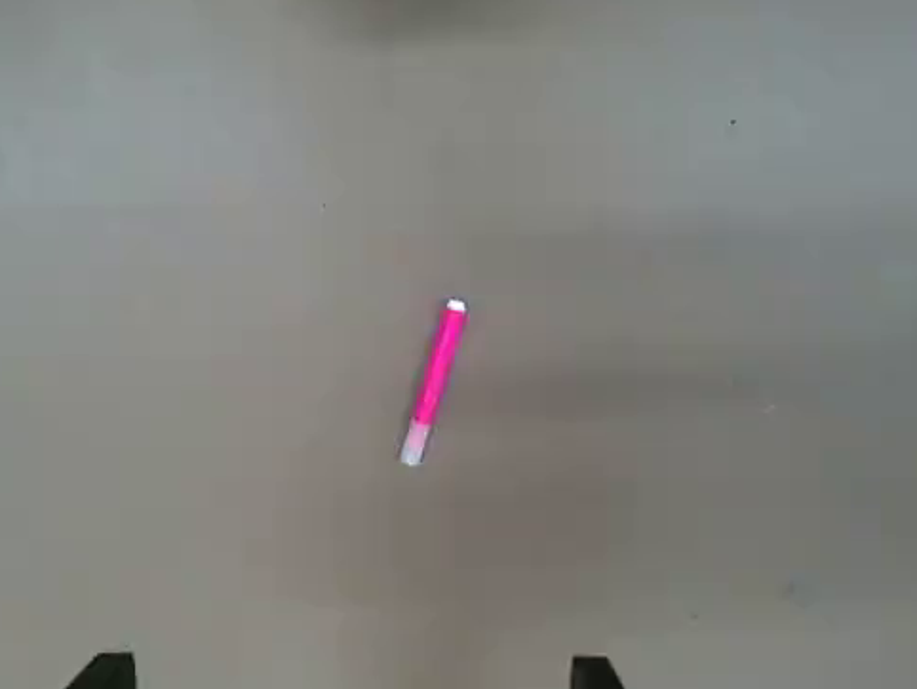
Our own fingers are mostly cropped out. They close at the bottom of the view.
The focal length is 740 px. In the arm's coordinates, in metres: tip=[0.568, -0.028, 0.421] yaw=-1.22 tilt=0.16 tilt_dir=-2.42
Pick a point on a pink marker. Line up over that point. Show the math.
Pink marker: at (451, 330)
Where the gripper would land: (362, 342)
Offset right in the image ≈ 0.066 m
Offset up in the image ≈ 0.010 m
Image right, in the arm's axes = (cos(yaw), sin(yaw)) = (cos(-1.22), sin(-1.22)) = (0.344, -0.939)
Image up, in the arm's axes = (-sin(yaw), cos(yaw)) = (0.939, 0.344)
Move = offset right · image right + offset up · image up = 0.066 · (0.344, -0.939) + 0.010 · (0.939, 0.344) = (0.032, -0.059) m
New position = tip + move = (0.568, -0.028) + (0.032, -0.059) = (0.600, -0.087) m
Distance to move = √(0.032² + (-0.059)²) = 0.067 m
Lined up before the move (within 0.02 m)? 0.067 ≥ 0.02, so no
